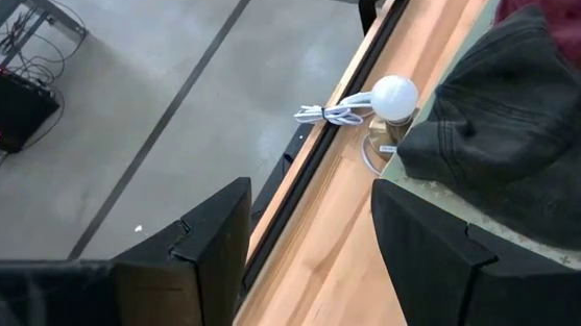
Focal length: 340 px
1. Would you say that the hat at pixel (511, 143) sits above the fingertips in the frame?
Yes.
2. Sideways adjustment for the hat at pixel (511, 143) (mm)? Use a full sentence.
To line the gripper up with the hat at pixel (511, 143), it needs to move 182 millimeters right.
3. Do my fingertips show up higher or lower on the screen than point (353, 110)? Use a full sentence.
In the photo, the fingertips appear lower than point (353, 110).
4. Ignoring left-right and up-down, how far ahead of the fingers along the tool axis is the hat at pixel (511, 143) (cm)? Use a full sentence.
The axial distance from the jaws to the hat at pixel (511, 143) is 16.8 centimeters.
